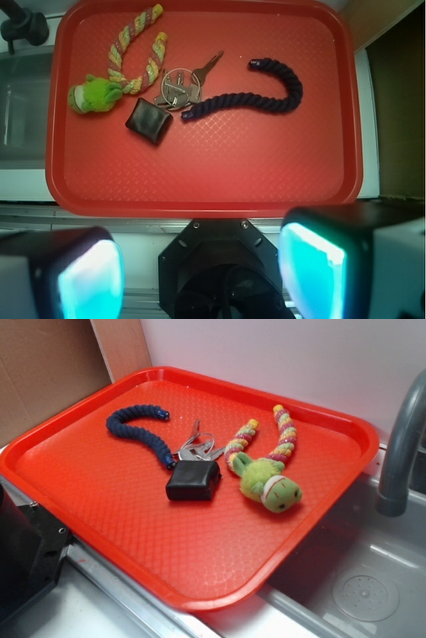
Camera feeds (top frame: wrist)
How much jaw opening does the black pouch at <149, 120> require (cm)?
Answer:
4.6cm
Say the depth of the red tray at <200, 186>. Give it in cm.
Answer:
28.4cm
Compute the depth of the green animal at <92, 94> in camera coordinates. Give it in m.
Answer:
0.263m
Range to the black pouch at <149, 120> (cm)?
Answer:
26.8cm
